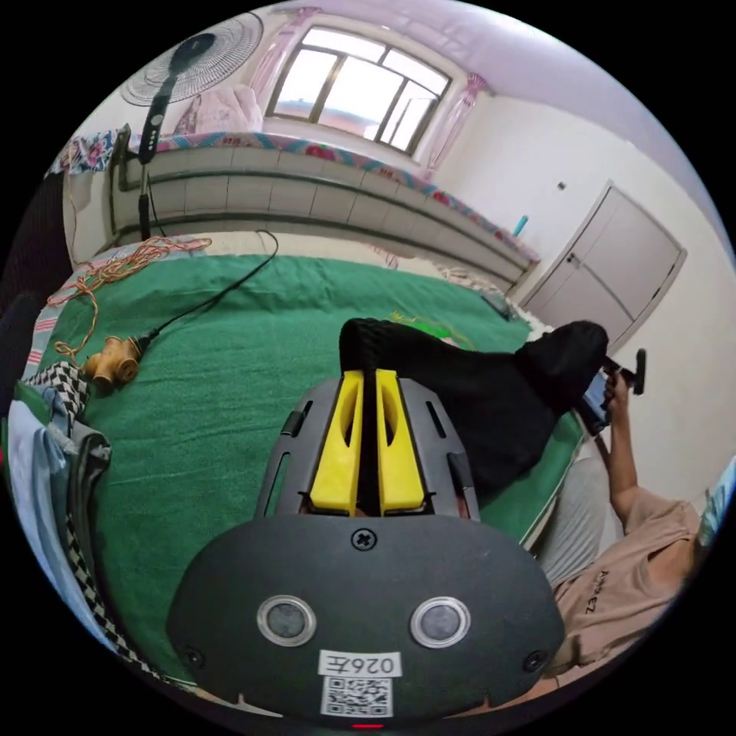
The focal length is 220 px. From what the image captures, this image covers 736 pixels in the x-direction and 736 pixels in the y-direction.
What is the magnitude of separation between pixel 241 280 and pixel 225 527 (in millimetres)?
444

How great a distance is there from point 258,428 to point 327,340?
0.206 meters

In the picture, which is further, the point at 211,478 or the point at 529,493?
the point at 529,493

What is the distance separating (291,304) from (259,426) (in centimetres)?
27.9

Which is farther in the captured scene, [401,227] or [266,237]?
[401,227]

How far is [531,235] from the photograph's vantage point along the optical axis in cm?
186.8

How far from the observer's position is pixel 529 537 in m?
0.282

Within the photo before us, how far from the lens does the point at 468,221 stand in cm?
135.7

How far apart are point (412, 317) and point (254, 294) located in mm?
385

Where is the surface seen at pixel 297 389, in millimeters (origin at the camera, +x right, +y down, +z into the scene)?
(-111, 22, 310)

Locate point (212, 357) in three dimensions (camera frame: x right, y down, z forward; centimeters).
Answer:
(-25.2, -2.7, 28.5)

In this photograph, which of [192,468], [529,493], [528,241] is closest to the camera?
[192,468]

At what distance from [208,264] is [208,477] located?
462mm

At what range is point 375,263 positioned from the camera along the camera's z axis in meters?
0.684

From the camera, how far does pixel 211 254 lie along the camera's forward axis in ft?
1.409

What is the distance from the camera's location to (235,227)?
900mm

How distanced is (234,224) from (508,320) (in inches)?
59.77

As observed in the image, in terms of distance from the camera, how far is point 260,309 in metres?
0.393

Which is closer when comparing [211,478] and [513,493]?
[211,478]

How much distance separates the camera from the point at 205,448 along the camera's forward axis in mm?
211

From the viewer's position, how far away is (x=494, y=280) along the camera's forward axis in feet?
6.712

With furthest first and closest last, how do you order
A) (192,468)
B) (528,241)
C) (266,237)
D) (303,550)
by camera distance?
(528,241)
(266,237)
(192,468)
(303,550)

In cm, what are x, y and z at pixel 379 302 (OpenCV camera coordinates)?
(2.0, -18.6, 53.6)
